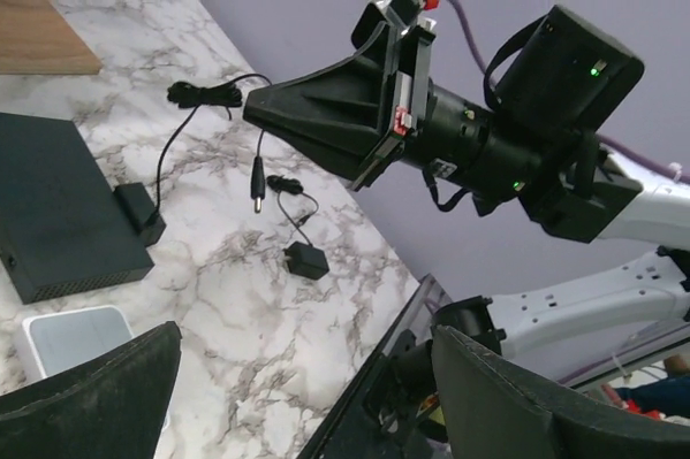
With respect to the plug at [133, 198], the fingertips show up on the right side of the frame.
In the camera's frame, moving the black box at [63, 238] to where the plug at [133, 198] is takes 2.7 centimetres to the right, 4.1 centimetres up and 6.0 centimetres forward.
